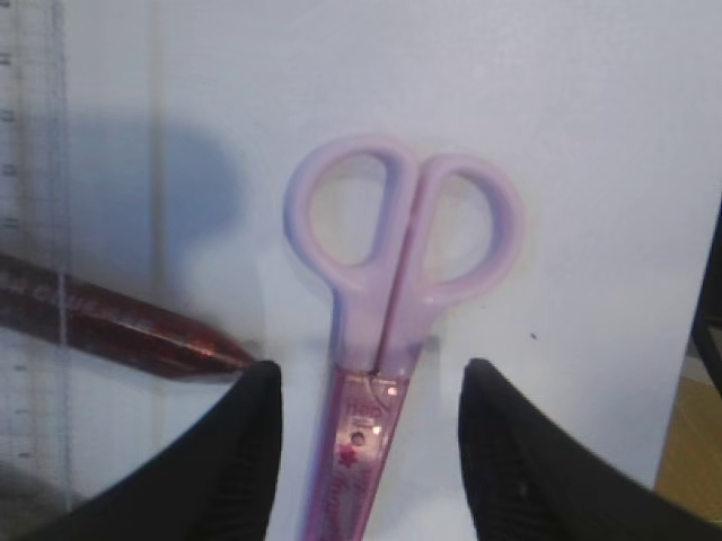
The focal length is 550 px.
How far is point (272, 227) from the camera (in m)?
0.126
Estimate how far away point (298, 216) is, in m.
0.124
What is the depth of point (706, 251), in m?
0.138
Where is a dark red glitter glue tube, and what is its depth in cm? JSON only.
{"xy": [113, 327], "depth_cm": 11.6}
